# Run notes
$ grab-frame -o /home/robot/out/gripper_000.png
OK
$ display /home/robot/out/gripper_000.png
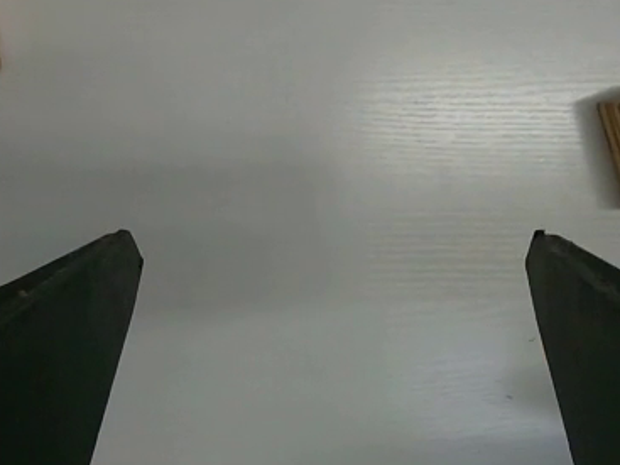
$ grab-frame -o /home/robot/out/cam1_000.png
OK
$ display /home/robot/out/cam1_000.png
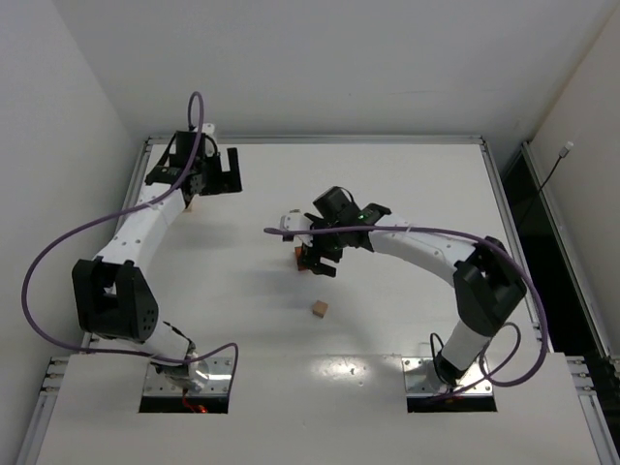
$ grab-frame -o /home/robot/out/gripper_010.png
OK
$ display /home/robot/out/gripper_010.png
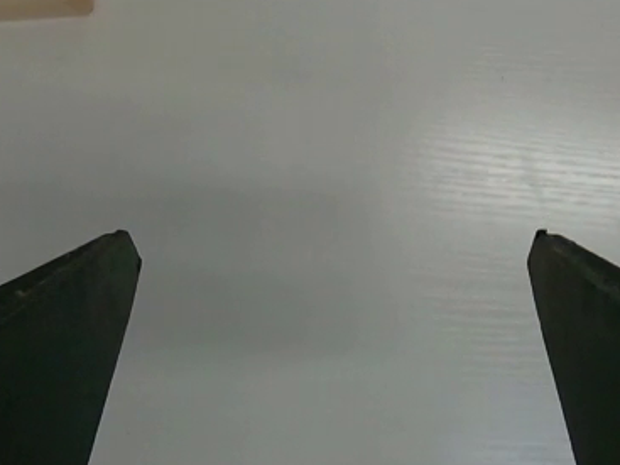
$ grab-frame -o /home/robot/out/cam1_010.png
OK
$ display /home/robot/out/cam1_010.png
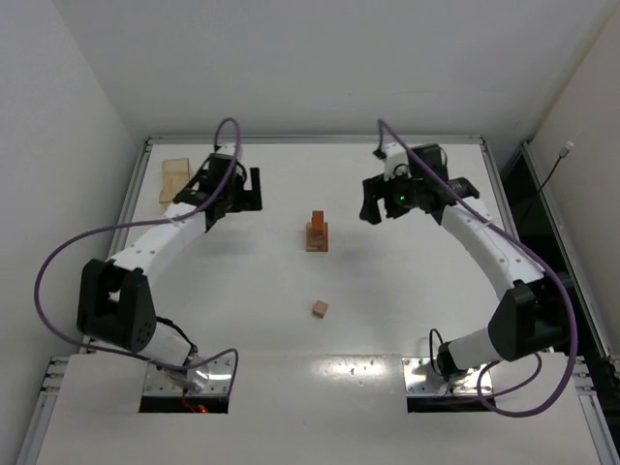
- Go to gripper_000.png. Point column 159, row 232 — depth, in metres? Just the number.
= 0.333
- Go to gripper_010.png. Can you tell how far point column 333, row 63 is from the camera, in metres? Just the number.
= 0.313
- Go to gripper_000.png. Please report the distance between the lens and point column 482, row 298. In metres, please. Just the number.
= 0.348
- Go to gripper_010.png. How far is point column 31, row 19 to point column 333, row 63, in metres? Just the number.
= 0.146
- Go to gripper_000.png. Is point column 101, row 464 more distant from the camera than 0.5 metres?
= No.
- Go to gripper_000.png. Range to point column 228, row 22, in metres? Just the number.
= 0.316
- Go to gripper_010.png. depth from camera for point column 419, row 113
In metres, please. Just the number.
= 0.313
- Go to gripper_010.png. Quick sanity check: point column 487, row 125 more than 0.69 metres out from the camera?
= No.
